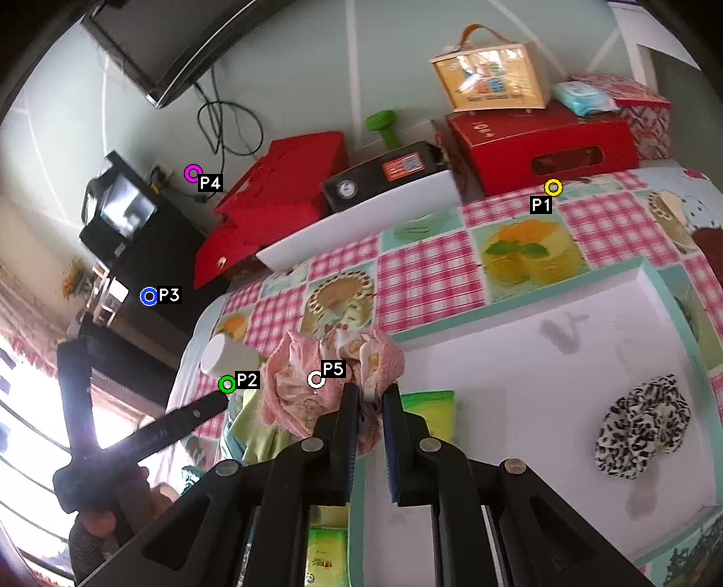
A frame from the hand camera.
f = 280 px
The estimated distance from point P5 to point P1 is 367 millimeters.
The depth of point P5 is 125 millimeters.
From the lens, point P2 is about 274 millimeters away.
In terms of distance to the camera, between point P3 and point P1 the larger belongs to point P3.
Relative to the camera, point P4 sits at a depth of 663 millimeters.
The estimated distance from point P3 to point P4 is 407 millimeters.
